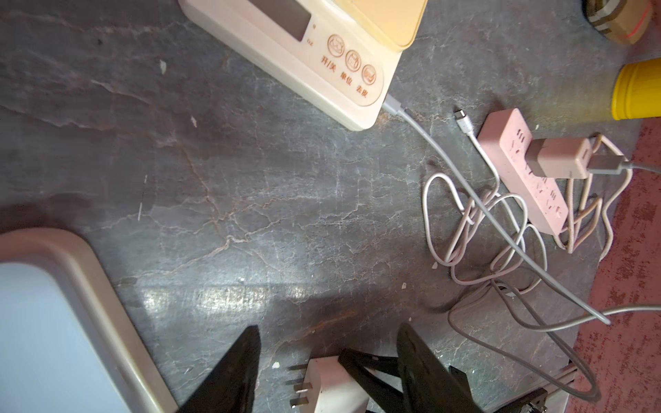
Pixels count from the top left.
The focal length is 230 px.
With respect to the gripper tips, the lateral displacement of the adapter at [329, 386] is 0.1 cm right.
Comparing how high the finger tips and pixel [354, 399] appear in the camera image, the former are higher.
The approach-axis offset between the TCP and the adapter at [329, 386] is 4.4 cm.
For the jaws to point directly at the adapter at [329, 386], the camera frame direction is down.
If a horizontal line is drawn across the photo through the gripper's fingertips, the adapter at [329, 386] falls below it.
